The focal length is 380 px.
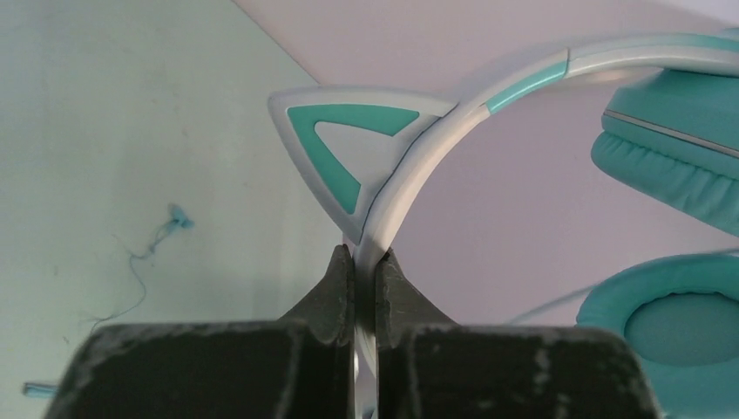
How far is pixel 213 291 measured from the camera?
0.557 metres

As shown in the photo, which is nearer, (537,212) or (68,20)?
(68,20)

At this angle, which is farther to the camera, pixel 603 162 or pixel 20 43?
pixel 20 43

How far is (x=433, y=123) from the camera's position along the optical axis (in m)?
0.107

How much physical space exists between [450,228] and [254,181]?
0.497 metres

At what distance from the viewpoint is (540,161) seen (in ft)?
2.884

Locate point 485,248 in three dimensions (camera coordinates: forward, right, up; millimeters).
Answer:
(891, 273, -90)

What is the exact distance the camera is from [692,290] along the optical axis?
160 mm

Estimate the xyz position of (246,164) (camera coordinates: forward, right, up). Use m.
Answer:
(0.643, -0.215, 0.079)

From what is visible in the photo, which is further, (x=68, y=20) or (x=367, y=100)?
(x=68, y=20)

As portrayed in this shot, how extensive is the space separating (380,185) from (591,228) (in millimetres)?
850

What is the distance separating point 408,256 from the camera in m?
0.960

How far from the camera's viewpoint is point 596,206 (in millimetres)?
818

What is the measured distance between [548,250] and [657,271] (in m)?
0.726

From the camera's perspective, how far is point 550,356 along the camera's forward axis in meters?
0.033

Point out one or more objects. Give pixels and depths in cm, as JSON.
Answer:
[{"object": "teal-edged cat ear", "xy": [335, 144], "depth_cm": 11.0}]

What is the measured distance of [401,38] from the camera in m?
0.749

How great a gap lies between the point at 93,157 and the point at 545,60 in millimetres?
470
